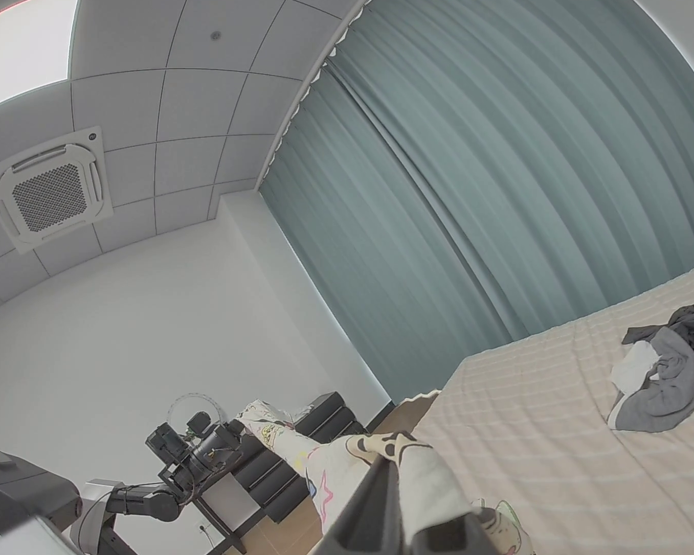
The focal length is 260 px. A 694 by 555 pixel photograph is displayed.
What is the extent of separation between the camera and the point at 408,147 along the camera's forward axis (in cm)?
166.3

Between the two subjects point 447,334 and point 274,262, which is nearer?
point 447,334

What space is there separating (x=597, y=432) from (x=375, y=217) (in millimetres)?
1880

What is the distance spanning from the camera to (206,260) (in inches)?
111.38

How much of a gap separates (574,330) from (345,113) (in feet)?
6.93

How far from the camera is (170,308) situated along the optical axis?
2.41m

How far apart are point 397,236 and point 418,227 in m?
0.20

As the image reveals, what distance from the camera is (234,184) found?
2833 millimetres

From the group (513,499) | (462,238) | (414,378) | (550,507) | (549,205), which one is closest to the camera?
(550,507)

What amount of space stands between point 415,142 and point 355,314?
1593 millimetres

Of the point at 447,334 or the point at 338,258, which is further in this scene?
the point at 338,258

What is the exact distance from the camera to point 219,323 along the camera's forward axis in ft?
8.44

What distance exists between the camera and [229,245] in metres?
3.00

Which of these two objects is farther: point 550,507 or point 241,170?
point 241,170

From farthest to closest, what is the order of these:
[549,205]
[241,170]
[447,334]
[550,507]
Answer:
[241,170] → [447,334] → [549,205] → [550,507]

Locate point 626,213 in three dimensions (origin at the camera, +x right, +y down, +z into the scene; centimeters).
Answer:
(136.5, -38.1, 86.4)

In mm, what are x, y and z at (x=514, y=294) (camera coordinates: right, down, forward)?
(1031, 87, 1431)

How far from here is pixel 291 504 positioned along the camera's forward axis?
5.566 ft

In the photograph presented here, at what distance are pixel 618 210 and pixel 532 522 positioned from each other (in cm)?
144.1

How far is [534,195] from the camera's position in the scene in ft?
3.93

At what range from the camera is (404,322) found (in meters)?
2.15

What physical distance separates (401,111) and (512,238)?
43.65 inches

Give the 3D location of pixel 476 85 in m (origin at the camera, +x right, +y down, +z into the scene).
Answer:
(0.682, -1.129, 1.231)
